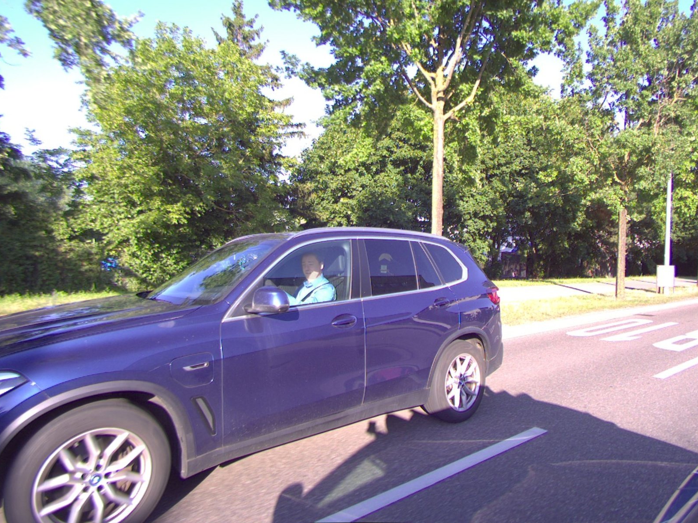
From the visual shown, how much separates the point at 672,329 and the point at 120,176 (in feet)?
57.1

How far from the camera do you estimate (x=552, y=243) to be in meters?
34.9

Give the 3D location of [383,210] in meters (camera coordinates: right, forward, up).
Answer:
(1.68, 21.02, 2.38)

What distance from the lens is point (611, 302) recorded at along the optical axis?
1304cm

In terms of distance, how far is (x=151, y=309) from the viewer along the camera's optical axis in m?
2.89

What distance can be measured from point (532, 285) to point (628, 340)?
11441 millimetres

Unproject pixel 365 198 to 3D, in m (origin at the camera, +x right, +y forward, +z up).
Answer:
(0.83, 21.48, 3.01)

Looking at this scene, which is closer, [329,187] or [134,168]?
[134,168]

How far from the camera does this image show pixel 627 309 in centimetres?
1209

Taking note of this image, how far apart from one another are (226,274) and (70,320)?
1700 millimetres

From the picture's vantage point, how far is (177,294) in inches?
138

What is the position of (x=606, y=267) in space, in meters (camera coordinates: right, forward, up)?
(25.33, 42.15, -0.54)

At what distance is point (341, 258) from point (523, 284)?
1705 cm

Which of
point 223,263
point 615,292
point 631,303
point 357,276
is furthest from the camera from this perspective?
point 615,292

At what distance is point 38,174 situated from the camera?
1806 centimetres

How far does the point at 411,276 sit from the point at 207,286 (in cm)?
198

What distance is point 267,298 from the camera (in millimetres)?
2943

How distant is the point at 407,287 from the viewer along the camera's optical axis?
13.0ft

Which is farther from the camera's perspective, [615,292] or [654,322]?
[615,292]

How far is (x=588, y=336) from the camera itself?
8373 millimetres

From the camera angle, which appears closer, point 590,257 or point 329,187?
point 329,187

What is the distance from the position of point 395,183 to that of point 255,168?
9076mm

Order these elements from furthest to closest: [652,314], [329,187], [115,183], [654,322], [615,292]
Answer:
[329,187]
[615,292]
[115,183]
[652,314]
[654,322]
